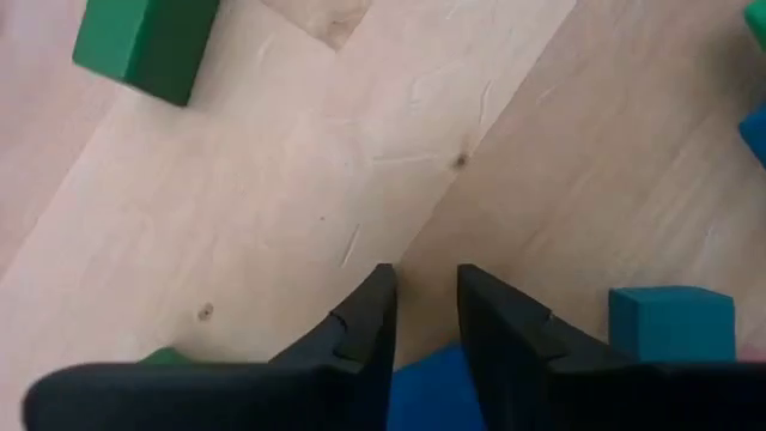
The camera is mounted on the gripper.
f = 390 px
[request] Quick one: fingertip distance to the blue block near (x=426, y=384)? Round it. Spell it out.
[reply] three centimetres
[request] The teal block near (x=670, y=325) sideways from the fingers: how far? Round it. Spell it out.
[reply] six centimetres to the right
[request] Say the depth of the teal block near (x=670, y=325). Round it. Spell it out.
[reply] ten centimetres
